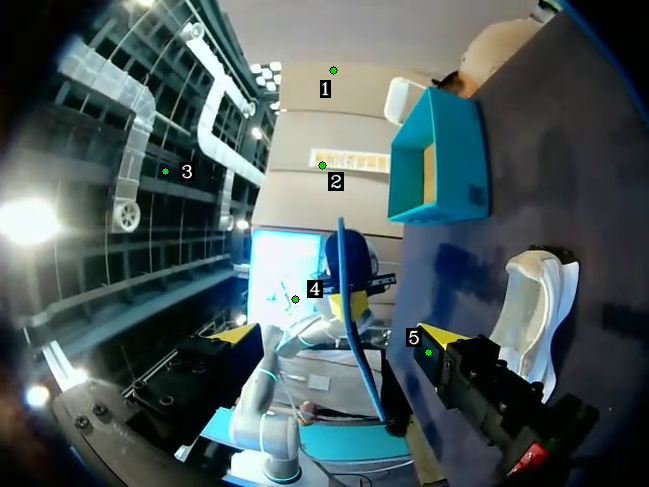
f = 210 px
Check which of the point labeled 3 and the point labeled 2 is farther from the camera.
That would be the point labeled 3.
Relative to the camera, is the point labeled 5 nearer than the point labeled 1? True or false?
True.
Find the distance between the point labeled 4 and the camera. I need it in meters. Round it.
I'd estimate 1.9 m.
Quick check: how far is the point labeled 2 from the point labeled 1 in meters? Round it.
~1.0 m
